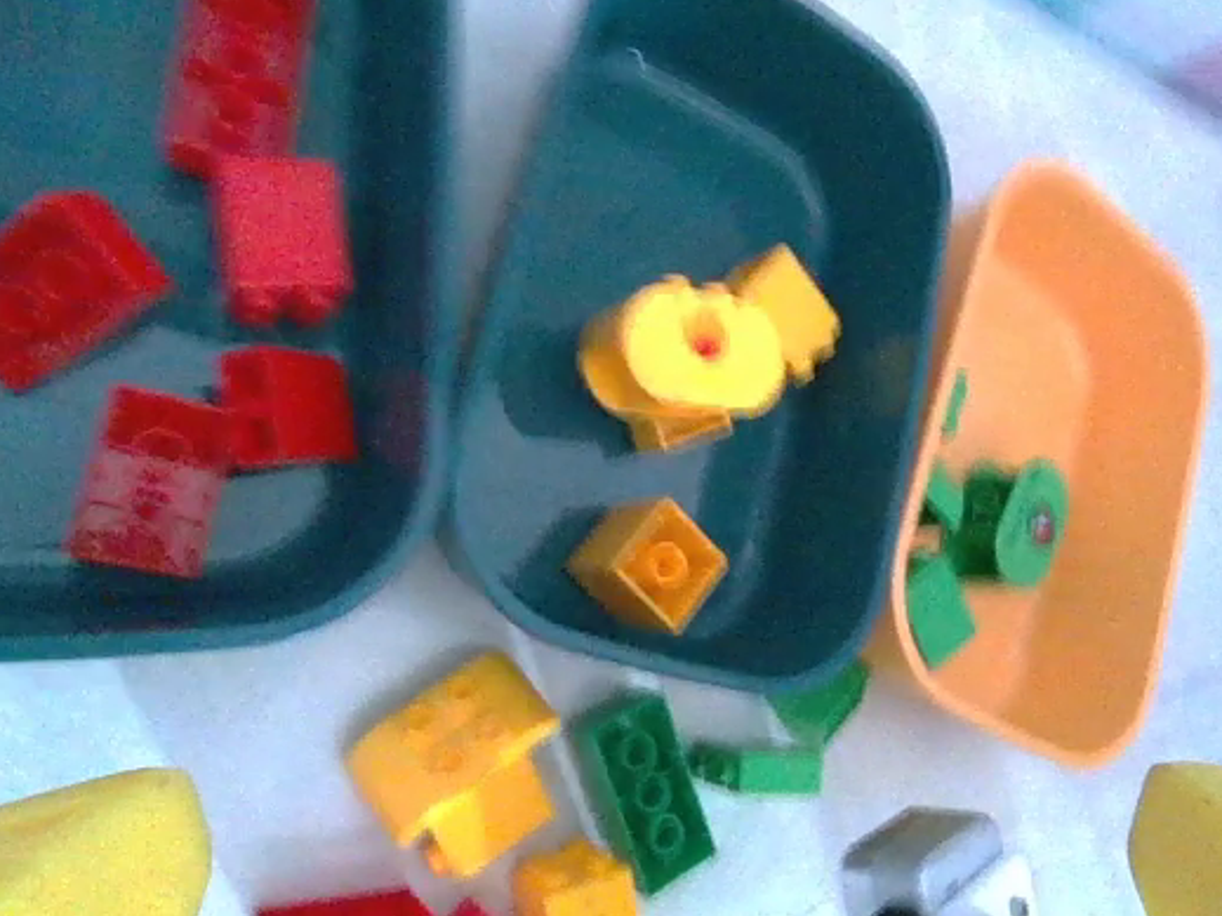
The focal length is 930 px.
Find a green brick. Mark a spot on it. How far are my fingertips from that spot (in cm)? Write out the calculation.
Where the fingertips would meet: pixel (667, 816), depth ≈ 9.3 cm
Green brick: pixel (634, 768), depth ≈ 31.8 cm
Forward = object depth − fingertip depth = 31.8 − 9.3 = 22.5 cm
Right of the fingertips ≈ -1.0 cm
Down from the fingertips ≈ 6.9 cm
Total distance = √(forward² + right² + down²) = √(22.5² + (-1.0)² + 6.9²) = 23.6 cm
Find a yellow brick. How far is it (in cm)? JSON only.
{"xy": [575, 893], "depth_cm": 29.4}
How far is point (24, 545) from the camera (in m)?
0.25
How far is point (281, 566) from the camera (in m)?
0.28
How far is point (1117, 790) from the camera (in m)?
0.49
